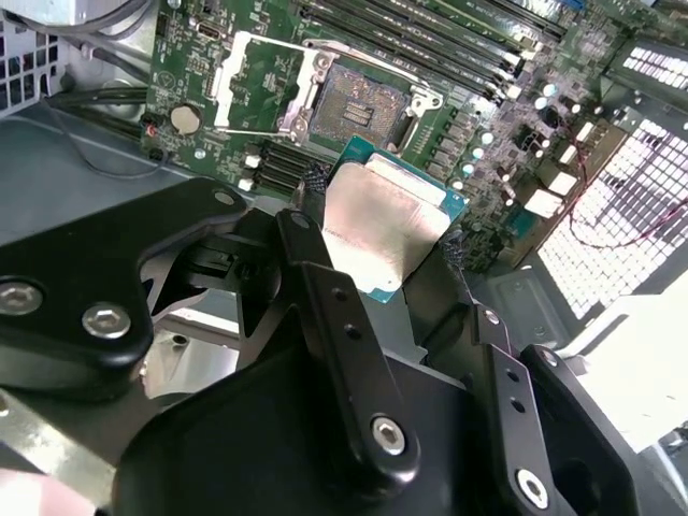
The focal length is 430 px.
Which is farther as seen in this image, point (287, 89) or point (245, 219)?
point (287, 89)

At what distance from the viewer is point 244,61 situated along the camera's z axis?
11.23 inches

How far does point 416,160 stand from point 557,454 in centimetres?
25.7

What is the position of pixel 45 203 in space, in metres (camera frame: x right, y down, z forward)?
(-0.175, -0.031, 0.249)

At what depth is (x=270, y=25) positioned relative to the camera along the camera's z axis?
0.894 ft

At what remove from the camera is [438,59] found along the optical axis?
281 millimetres

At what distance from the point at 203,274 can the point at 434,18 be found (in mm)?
242

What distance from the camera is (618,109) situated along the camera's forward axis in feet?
0.919

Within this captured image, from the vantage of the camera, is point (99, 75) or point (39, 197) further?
point (99, 75)

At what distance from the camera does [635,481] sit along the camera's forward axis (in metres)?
0.080

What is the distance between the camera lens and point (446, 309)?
0.129 m

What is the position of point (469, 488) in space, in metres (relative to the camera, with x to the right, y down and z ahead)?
(0.021, 0.038, 0.069)

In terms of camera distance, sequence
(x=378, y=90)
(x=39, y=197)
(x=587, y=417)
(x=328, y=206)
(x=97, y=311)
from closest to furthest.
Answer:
(x=97, y=311)
(x=587, y=417)
(x=328, y=206)
(x=39, y=197)
(x=378, y=90)

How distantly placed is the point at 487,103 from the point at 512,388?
258 millimetres

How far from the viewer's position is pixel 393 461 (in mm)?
58

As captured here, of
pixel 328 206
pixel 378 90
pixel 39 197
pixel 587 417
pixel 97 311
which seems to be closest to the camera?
pixel 97 311

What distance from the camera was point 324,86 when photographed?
29.0 cm

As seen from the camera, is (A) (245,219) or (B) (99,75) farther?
(B) (99,75)

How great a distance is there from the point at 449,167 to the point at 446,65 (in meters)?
0.074

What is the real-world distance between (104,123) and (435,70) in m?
0.249

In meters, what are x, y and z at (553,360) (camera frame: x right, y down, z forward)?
(0.055, 0.027, 0.110)

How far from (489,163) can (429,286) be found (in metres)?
0.214

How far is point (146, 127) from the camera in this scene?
1.004 ft
